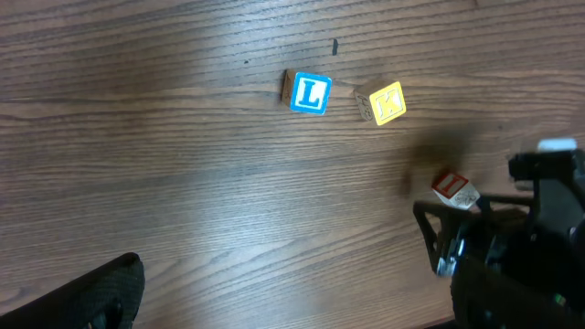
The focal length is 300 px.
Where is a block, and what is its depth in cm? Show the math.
Location: (307, 87)
Opposite edges: (302, 111), (309, 73)
Span in pixels = sqrt((309 - 302)^2 + (111 - 73)^2) = 39 px
Physical span: about 2.9 cm
Distance = focal length * physical span / span in pixels = 300 * 2.9 / 39 = 22.3 cm
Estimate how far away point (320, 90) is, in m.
0.235
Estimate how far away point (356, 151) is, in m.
0.300
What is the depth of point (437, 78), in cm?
29.3
